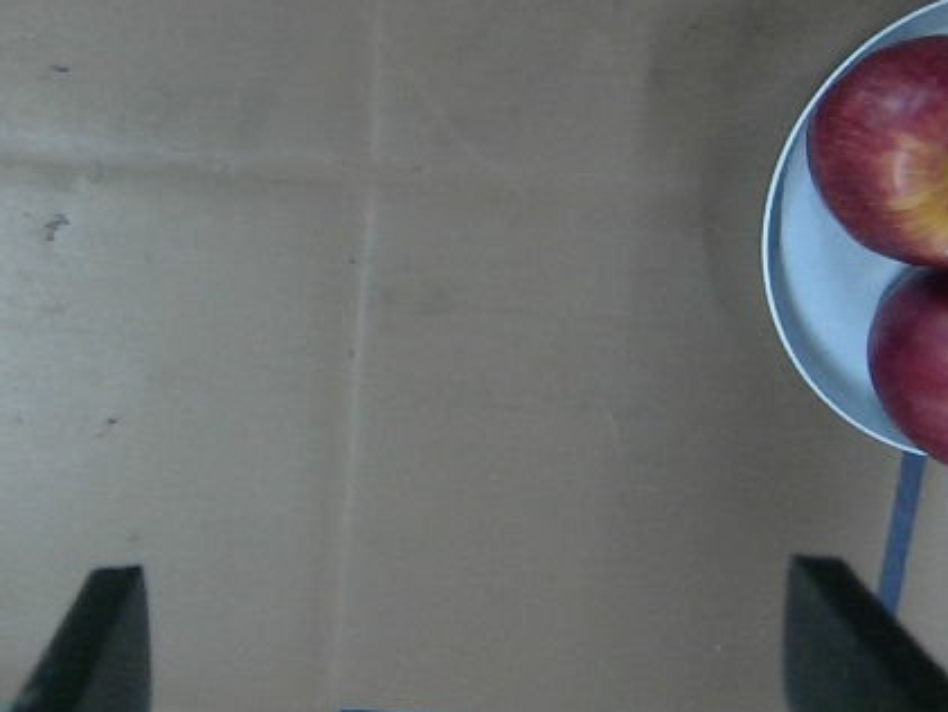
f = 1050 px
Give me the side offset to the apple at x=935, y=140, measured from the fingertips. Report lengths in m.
Right by 0.164m
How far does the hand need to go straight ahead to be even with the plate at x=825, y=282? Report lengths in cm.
25.1cm
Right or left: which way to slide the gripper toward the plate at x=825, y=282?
Right
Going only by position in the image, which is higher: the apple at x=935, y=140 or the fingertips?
The apple at x=935, y=140
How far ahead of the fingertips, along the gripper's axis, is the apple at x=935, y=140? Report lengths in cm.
18.4cm
